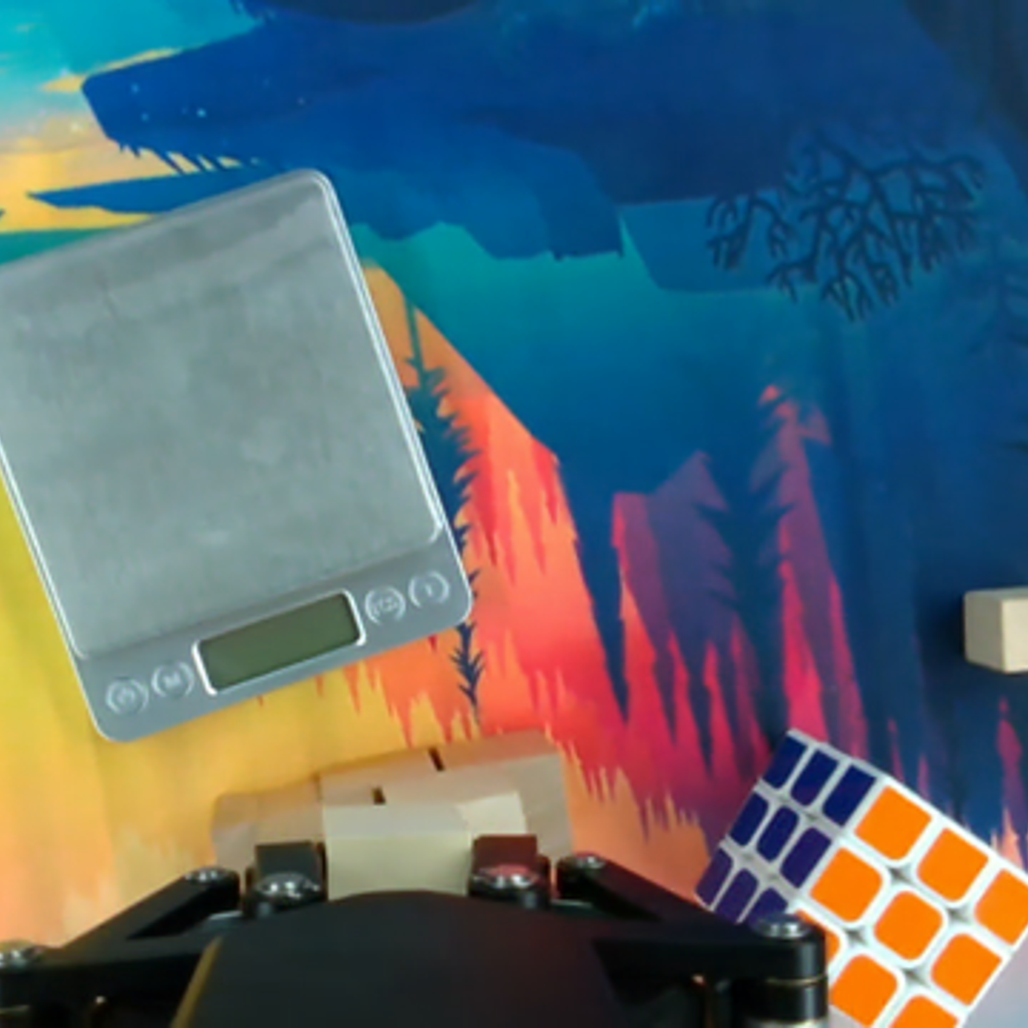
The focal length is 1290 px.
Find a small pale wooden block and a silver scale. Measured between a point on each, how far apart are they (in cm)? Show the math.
Small pale wooden block: at (1018, 618), depth ≈ 35.2 cm
Silver scale: at (181, 375), depth ≈ 33.4 cm
Difference in the image plane ≈ 23.3 cm
Depth difference = 35.2 − 33.4 = 1.8 cm
Total distance = √(difference in the image plane² + depth difference²) = √(23.3² + 1.8²) = 23.4 cm
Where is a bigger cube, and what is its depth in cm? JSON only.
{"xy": [840, 855], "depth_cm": 31.5}
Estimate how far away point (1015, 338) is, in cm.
36.6
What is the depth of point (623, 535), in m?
0.361
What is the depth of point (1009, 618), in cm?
35.2
